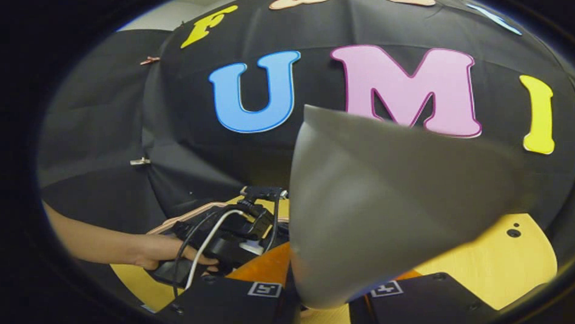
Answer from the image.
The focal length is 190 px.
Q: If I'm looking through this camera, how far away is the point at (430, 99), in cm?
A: About 30.7 centimetres
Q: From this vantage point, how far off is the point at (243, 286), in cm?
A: About 6.4 centimetres
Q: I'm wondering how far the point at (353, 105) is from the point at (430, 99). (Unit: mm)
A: About 198 millimetres
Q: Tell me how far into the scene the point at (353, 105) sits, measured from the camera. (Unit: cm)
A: About 41.3 centimetres
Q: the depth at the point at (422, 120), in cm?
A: About 33.8 centimetres
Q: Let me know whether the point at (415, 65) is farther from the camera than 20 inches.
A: No
